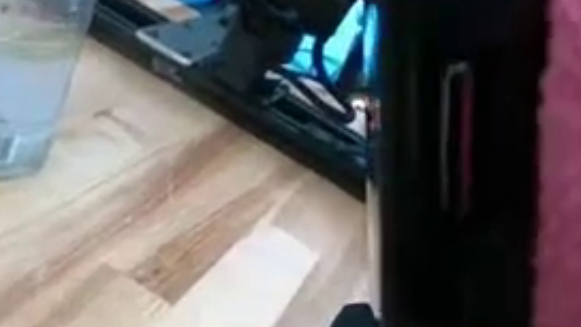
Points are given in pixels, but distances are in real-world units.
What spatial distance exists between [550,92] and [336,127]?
52.3 cm

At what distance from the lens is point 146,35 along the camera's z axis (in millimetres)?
586

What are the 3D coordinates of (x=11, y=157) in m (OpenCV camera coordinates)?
(-0.146, -0.002, 0.379)

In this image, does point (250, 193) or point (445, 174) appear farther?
point (250, 193)

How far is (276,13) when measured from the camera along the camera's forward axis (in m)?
0.528

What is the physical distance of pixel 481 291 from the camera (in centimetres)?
6.3

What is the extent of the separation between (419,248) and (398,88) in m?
0.015

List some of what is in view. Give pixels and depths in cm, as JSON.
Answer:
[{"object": "black phone", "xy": [451, 261], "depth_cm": 6.4}]

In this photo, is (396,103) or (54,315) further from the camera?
(54,315)

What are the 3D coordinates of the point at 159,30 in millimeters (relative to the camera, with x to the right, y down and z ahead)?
(-107, -109, 598)

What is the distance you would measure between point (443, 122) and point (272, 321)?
330 millimetres

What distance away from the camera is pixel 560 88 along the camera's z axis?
0.062 m

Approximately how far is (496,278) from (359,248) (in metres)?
0.434

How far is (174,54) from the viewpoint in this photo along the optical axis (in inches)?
22.63

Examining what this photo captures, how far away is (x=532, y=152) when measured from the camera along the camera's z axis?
0.063 meters

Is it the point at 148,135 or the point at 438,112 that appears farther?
the point at 148,135

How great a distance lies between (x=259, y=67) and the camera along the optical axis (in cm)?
55.8

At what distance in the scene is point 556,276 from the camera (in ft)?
0.199
